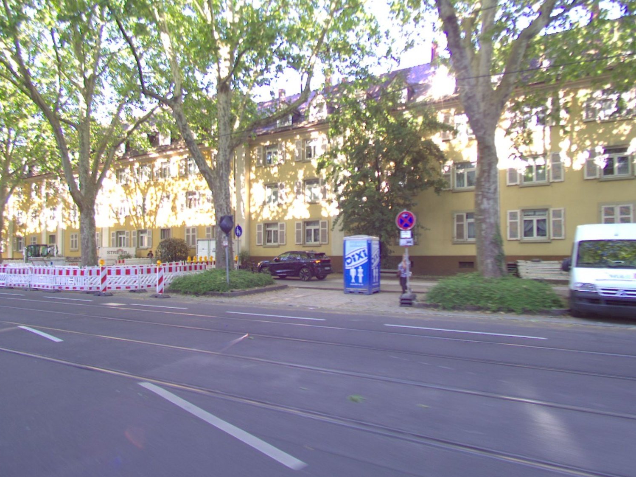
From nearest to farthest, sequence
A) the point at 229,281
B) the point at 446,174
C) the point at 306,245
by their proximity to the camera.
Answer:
1. the point at 229,281
2. the point at 446,174
3. the point at 306,245

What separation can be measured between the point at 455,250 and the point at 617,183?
819 cm

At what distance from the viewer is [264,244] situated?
3155 cm

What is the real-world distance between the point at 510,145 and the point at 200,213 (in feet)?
79.1

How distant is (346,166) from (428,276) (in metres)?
7.67

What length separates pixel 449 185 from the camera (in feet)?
83.1

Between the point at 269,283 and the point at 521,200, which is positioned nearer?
the point at 269,283

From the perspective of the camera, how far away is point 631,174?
21413 millimetres

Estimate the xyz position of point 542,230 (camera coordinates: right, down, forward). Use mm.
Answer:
(11994, -404, 23468)

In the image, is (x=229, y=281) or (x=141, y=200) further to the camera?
(x=141, y=200)

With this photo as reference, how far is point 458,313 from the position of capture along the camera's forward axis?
11631mm

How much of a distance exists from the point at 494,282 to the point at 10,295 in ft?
59.6

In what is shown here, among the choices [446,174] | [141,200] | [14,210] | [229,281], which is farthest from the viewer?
[14,210]

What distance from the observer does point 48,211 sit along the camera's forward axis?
44419 millimetres

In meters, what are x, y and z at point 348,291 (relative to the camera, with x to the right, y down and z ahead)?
(1.19, 2.06, 16.98)

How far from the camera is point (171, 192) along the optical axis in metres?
35.7

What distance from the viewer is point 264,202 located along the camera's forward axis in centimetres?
3169

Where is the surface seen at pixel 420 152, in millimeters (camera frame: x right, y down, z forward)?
(5545, -4527, 23380)

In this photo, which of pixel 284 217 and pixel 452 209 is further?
pixel 284 217

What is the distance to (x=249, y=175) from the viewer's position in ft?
106

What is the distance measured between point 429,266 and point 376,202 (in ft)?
19.0

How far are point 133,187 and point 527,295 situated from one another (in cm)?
3538

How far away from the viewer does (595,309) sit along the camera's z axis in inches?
400
